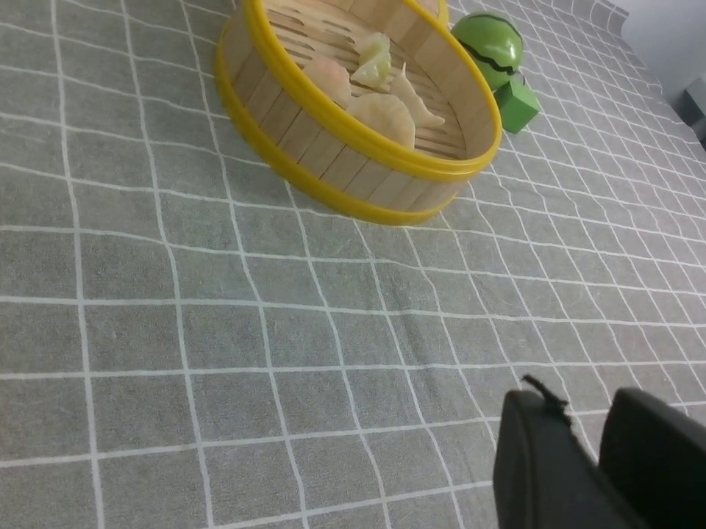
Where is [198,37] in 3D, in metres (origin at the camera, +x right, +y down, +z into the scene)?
(-0.117, -0.172, 0.501)

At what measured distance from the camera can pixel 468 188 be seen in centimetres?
60.9

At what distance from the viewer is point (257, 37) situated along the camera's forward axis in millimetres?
438

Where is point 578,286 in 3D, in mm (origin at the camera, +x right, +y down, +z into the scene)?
(205, 21, 618)

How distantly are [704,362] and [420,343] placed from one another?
376mm

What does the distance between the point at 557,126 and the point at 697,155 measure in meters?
0.39

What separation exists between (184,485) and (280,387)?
0.260 feet

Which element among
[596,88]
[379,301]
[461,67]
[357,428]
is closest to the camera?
[357,428]

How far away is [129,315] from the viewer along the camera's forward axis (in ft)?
1.09

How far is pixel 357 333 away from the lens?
42.0 cm

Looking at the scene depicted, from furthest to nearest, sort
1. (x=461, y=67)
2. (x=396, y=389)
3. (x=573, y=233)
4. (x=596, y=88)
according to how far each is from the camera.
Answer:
(x=596, y=88), (x=573, y=233), (x=461, y=67), (x=396, y=389)

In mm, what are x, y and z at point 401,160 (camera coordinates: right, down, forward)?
(32, -69, 446)

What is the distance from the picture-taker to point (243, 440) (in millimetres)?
331

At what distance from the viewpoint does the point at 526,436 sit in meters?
0.10

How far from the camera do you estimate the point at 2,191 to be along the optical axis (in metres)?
0.33

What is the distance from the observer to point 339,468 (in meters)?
0.35

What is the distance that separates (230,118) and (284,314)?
0.525 feet

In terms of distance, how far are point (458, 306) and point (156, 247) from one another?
23.3 centimetres

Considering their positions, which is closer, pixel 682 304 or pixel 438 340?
pixel 438 340

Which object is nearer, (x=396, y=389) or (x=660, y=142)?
(x=396, y=389)

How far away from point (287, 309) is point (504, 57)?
377 mm

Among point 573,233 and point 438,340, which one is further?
point 573,233

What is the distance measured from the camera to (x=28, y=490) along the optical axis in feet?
0.86
